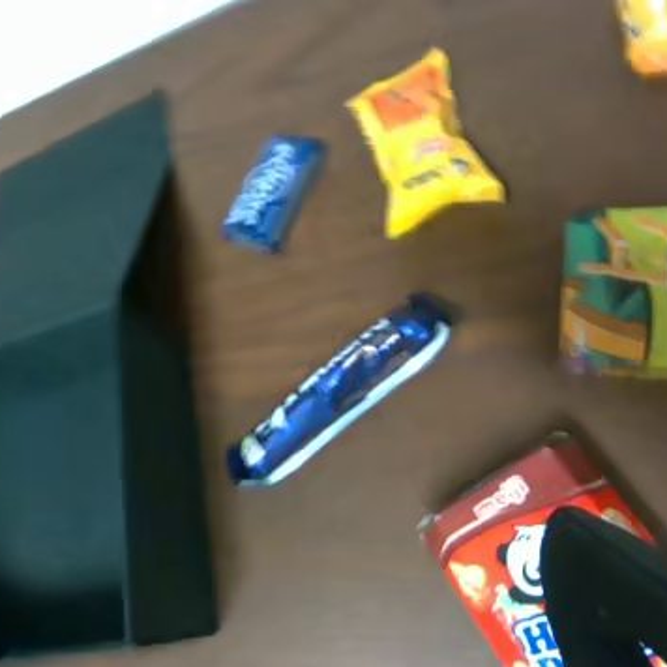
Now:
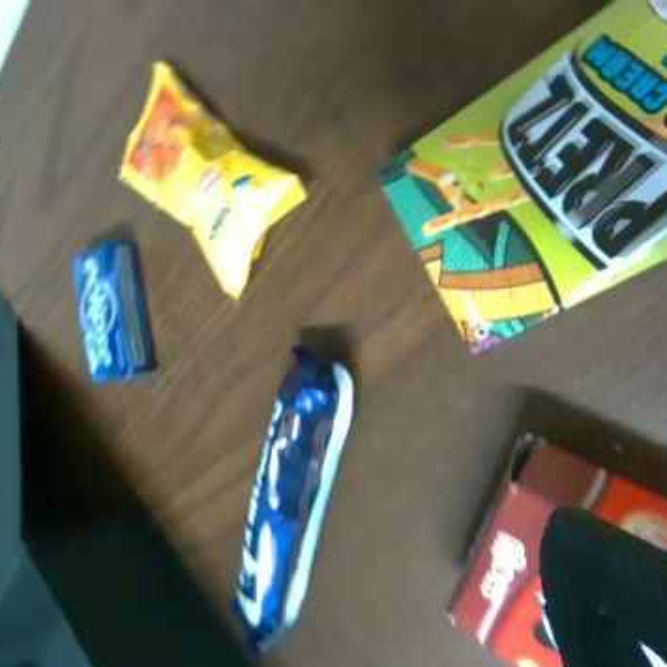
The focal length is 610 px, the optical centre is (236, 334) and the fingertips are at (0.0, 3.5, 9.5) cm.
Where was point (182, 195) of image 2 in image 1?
[403, 144]
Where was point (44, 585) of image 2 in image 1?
[114, 337]
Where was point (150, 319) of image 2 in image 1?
[298, 217]
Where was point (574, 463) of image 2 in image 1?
[587, 466]
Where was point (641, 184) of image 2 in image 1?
out of view
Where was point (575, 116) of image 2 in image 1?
out of view
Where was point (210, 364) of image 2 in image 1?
[326, 276]
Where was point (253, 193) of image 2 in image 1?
[462, 175]
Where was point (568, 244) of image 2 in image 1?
out of view
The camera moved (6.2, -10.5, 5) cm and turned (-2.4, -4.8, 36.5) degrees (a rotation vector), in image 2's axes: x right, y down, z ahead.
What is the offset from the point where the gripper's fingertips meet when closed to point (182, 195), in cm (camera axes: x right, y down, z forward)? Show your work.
In image 1: (403, 144)
Lens distortion: small
With the camera's turn undone = (403, 144) rotated by (2.4, 4.8, -36.5) degrees = (298, 33)
Parallax in y = 33 − 195 = -162 px
Pixels from centre = 33 − 334 = -301 px
Depth = (focal length × move down − pixels from centre × move ahead) / parallax = (610 × (-10.5) − (-301) × 5) / (-162) = (-6405 − (-1505)) / (-162) = -4900 / (-162) = 30.2 cm
Right of the camera = (x − centre x) × depth / focal length = (182 − 236) × 30.2 / 610 = -2.7 cm
Down from the camera = (y − centre y) × depth / focal length = (195 − 334) × 30.2 / 610 = -6.9 cm
Offset = (right, down, depth) − fingertips = (-2.7, -6.9, 30.2) − (0.0, 3.5, 9.5) = (-2.7, -10.4, 20.7) cm
If I closed now, would that point be between the fingertips? no
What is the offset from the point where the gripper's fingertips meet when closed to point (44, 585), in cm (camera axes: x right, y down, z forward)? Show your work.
In image 1: (114, 337)
Lens distortion: small
With the camera's turn undone = (114, 337) rotated by (2.4, 4.8, -36.5) degrees = (181, 369)
Parallax in y = 369 − 585 = -216 px
Pixels from centre = 369 − 334 = 35 px
Depth = (focal length × move down − pixels from centre × move ahead) / parallax = (610 × (-10.5) − 35 × 5) / (-216) = (-6405 − 175) / (-216) = -6580 / (-216) = 30.5 cm
Right of the camera ≈ -9.7 cm
Down from the camera ≈ 12.7 cm
Offset = (right, down, depth) − fingertips = (-9.7, 12.7, 30.5) − (0.0, 3.5, 9.5) = (-9.7, 9.2, 21.0) cm
If I closed now, would that point be between the fingertips? no
